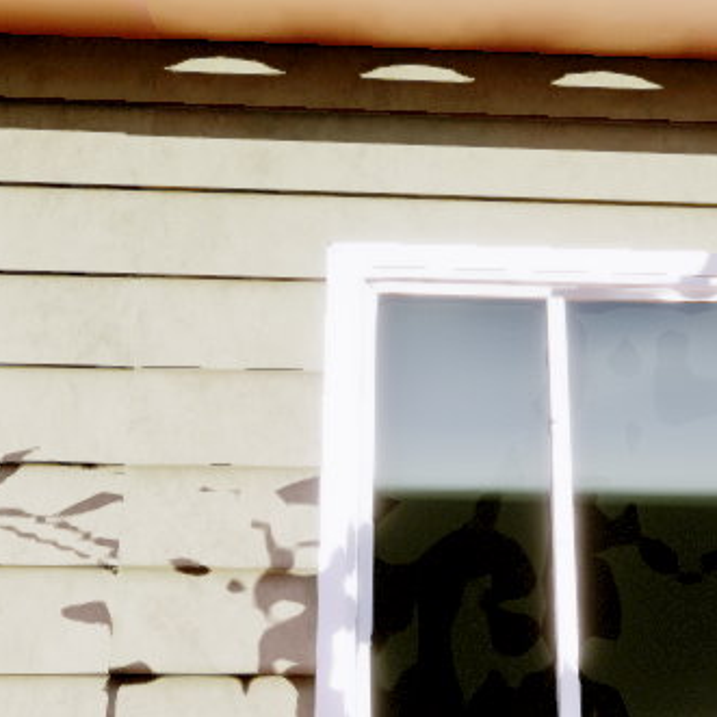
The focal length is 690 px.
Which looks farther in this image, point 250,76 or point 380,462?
point 250,76

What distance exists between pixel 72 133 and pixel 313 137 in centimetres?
67

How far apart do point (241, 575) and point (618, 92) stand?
67.0 inches

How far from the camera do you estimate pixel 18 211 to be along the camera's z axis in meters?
1.90

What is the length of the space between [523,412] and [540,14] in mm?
1074

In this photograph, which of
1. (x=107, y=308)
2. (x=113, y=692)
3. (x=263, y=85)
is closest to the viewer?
(x=113, y=692)

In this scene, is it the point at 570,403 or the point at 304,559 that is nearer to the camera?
the point at 304,559

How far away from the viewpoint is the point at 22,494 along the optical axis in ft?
5.77

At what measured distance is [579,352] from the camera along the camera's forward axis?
75.2 inches

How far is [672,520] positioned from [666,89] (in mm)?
1230

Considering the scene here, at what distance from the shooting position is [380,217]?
1917 millimetres

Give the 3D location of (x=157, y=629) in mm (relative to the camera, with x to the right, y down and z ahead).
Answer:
(-490, 661, 1704)

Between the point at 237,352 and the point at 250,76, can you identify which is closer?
the point at 237,352

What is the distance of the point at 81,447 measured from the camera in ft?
5.82

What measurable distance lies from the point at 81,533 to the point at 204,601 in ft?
1.15

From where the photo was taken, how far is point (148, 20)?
1922 mm

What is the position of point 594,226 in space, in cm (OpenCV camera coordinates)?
(66, -37, 193)

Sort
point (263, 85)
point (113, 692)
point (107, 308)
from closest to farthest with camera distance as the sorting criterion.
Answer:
point (113, 692) < point (107, 308) < point (263, 85)

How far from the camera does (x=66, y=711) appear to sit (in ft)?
5.48

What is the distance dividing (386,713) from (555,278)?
1215 mm

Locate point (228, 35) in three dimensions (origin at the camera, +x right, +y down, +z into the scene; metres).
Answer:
(-0.37, -0.92, 1.98)

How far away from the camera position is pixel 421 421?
1.87 metres

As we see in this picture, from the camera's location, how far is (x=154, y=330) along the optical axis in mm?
1839
